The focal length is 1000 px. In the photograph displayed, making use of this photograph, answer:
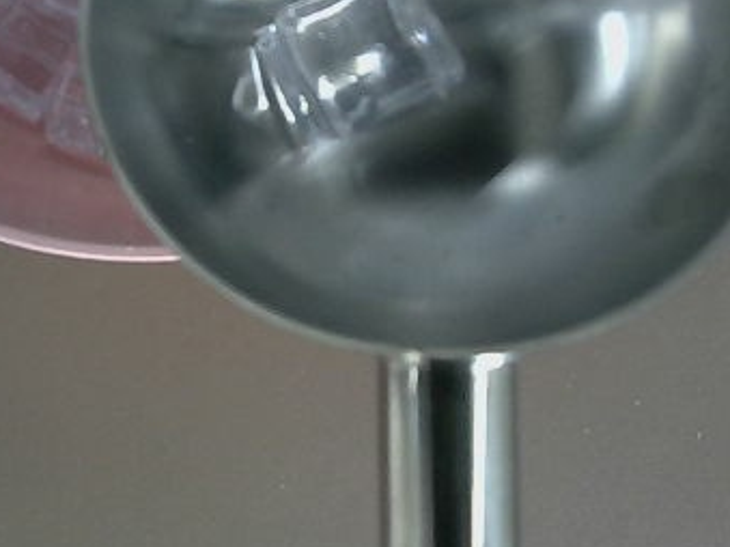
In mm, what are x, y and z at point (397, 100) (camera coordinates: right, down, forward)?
(4, -23, 133)

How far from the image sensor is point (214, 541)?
30.3 centimetres

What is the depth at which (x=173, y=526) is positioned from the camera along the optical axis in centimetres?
30.1

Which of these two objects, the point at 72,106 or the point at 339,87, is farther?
the point at 72,106

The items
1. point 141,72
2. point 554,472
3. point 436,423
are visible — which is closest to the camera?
point 436,423

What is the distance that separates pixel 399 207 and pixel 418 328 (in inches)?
0.85

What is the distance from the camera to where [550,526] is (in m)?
0.315

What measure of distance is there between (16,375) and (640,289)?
0.216 metres

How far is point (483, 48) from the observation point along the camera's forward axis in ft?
0.439

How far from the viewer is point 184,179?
0.428 feet

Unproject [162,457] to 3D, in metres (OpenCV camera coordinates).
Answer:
(-0.060, 0.054, 0.299)

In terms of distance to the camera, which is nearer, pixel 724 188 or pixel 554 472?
pixel 724 188

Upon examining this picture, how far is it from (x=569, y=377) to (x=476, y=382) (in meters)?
0.211

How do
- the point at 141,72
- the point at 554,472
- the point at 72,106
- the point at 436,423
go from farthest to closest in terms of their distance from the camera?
the point at 554,472 > the point at 72,106 > the point at 141,72 > the point at 436,423

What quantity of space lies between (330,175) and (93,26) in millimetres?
37

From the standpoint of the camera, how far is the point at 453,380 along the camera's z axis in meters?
0.108

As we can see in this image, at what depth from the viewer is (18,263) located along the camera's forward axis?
0.289m

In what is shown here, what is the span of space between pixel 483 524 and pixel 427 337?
0.021 metres

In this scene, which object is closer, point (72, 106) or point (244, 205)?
point (244, 205)

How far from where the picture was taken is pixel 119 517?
299mm

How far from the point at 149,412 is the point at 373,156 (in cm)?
18.6

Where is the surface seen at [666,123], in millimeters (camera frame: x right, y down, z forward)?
(41, -20, 135)

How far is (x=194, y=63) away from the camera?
132 mm
